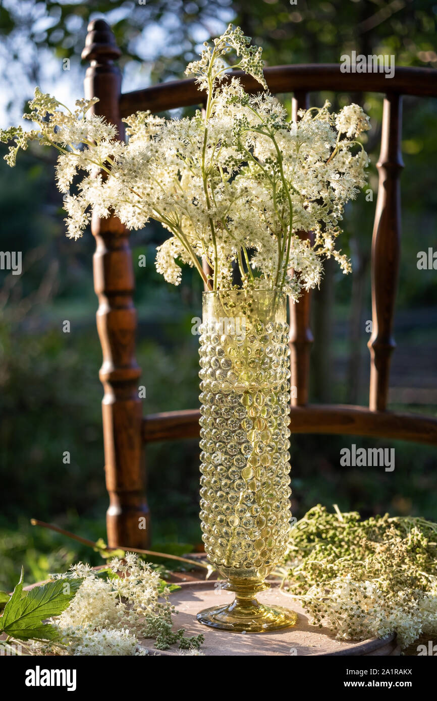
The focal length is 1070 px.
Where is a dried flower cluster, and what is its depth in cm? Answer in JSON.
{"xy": [117, 612], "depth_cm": 71.1}
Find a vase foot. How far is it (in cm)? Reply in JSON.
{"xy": [248, 618], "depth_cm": 72.8}
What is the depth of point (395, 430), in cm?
90.8
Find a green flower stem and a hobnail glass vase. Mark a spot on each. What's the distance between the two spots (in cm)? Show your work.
Green flower stem: pixel (118, 548), depth ≈ 88.0 cm
Hobnail glass vase: pixel (244, 450), depth ≈ 71.0 cm
Offset in the image plane ≈ 13.9 cm
Depth offset = 88.0 − 71.0 = 17.0 cm
Distance = √(offset in the image plane² + depth offset²) = √(13.9² + 17.0²) = 22.0 cm
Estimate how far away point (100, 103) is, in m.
0.913
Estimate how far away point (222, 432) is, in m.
0.714
